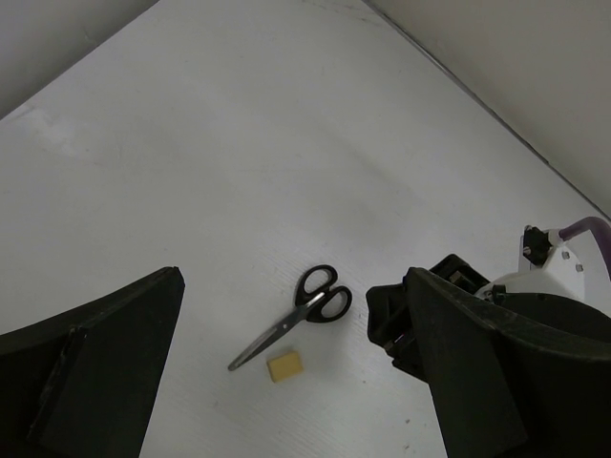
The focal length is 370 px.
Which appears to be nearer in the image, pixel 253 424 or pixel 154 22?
pixel 253 424

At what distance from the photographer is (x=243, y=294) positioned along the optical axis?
0.398 m

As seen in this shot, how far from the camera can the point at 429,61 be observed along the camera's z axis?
59.5 cm

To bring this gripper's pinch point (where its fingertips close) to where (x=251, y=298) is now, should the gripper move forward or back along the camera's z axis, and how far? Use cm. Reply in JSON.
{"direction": "forward", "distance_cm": 25.0}

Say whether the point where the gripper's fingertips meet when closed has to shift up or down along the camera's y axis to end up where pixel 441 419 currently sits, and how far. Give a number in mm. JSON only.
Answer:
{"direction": "down", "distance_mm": 41}

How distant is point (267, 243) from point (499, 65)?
46.4 cm

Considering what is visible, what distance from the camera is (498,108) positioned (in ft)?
2.061

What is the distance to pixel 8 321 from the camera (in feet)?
1.054

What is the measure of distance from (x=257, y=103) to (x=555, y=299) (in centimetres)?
38.7

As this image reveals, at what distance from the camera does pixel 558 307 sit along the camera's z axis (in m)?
0.189

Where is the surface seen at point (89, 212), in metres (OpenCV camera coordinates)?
(-0.216, -0.022, 0.366)

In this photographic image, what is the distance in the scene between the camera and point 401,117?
54.3 centimetres

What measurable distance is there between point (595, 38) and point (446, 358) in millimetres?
582

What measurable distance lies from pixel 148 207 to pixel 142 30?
8.71 inches

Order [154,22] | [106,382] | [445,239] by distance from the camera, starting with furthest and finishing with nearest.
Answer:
[445,239] > [154,22] > [106,382]

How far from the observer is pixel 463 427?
9.7cm

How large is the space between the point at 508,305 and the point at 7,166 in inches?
17.11

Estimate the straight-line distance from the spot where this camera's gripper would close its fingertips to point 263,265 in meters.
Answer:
0.268

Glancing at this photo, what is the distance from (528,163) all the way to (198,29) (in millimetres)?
544

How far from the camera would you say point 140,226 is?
0.379 meters

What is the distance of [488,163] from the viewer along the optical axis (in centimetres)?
58.1

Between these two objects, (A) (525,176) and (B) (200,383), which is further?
(A) (525,176)

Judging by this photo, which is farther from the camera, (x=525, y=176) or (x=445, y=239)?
(x=525, y=176)

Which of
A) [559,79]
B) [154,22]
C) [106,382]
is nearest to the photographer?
[106,382]

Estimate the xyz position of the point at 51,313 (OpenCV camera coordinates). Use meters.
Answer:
(-0.232, 0.071, 0.334)

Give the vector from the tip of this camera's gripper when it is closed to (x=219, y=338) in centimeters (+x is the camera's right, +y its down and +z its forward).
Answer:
(-8.5, 8.9, 22.9)

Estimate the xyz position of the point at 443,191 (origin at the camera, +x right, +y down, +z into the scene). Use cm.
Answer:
(19.3, -6.2, 53.3)
